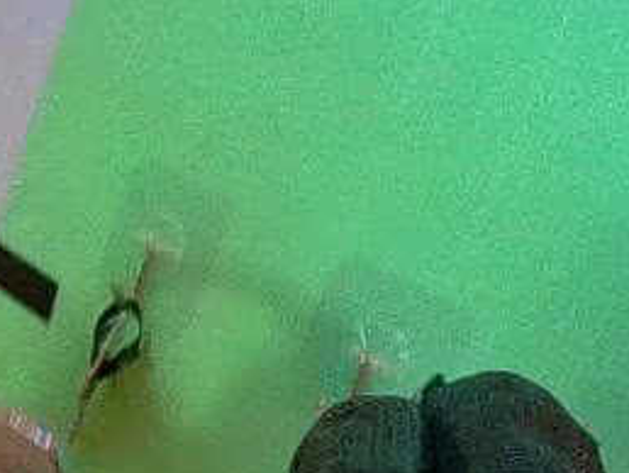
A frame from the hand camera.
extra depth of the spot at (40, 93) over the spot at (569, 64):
13.6 cm
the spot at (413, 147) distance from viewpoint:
27.9 cm
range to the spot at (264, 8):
31.9 cm
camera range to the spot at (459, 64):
27.2 cm
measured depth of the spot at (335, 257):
29.0 cm
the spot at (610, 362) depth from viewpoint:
23.7 cm
